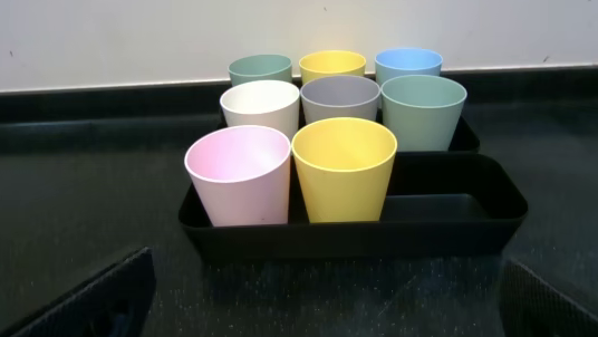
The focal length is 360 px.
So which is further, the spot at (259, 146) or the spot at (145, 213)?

the spot at (145, 213)

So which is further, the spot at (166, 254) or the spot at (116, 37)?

the spot at (116, 37)

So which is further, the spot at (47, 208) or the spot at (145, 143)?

the spot at (145, 143)

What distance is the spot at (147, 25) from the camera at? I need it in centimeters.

about 45.8 cm

